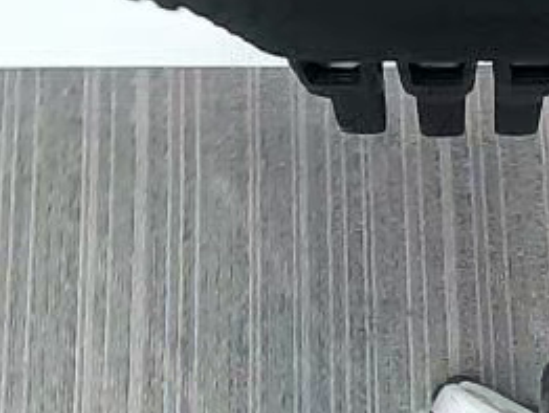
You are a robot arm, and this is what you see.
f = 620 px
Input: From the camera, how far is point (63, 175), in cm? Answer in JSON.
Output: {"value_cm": 81}
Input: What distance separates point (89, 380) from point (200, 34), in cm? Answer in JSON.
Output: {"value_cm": 39}
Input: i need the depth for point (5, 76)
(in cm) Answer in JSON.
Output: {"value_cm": 86}
